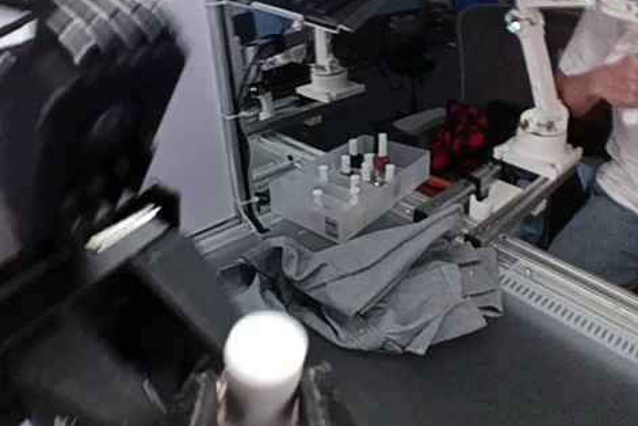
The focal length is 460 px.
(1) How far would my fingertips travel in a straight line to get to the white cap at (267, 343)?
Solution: 18 millimetres.
